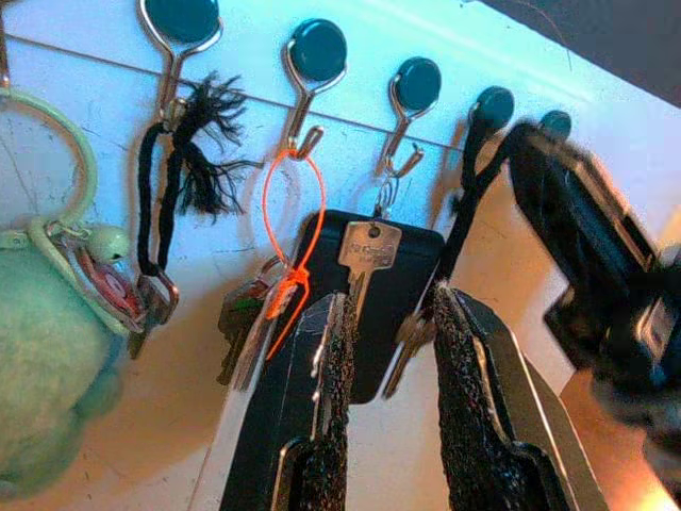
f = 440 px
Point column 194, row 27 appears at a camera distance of 0.12 meters.
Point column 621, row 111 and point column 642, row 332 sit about 0.15 meters from each other.
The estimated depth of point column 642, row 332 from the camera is 0.14 meters.
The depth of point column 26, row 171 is 0.12 meters.
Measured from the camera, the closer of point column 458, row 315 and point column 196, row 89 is point column 458, row 315.
